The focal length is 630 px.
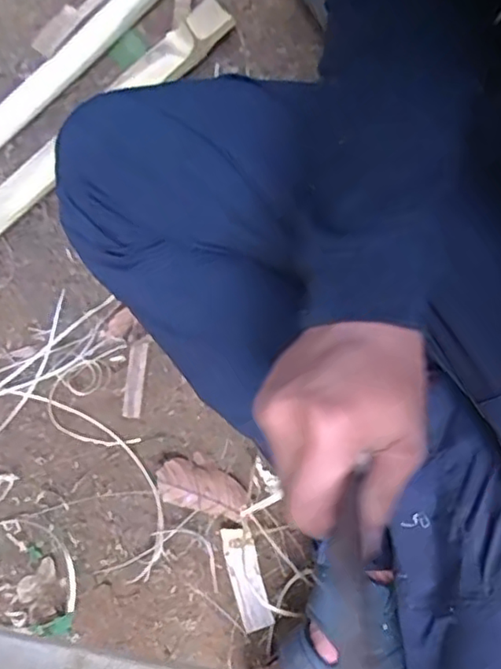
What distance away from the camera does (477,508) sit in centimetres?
44.2

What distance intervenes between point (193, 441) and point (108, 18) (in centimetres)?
48.4

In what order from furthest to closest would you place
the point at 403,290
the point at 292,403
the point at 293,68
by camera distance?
the point at 293,68 > the point at 403,290 > the point at 292,403

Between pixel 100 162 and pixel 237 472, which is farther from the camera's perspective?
pixel 237 472

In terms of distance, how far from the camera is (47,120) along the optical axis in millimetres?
760

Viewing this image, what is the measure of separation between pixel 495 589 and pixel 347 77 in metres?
0.329

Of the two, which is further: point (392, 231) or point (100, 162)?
point (100, 162)

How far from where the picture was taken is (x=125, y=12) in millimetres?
772

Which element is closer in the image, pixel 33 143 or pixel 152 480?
pixel 152 480

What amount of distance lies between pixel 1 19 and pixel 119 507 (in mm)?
586

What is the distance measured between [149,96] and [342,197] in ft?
0.780

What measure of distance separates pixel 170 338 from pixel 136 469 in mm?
188

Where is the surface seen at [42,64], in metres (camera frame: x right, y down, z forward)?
(-0.227, -0.291, 0.753)

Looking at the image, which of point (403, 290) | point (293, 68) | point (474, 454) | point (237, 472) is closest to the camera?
point (403, 290)

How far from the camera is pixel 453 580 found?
0.421 meters

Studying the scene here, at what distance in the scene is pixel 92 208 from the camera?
1.620 feet

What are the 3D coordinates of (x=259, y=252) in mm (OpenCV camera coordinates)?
(7, -58, 474)

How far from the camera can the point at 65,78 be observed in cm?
76.0

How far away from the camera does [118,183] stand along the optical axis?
484mm

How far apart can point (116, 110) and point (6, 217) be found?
0.852ft

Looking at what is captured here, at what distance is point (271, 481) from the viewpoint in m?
0.620

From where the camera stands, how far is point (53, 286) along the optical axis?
0.692m

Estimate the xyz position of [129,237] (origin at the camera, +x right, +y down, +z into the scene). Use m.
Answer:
(-0.087, -0.068, 0.477)
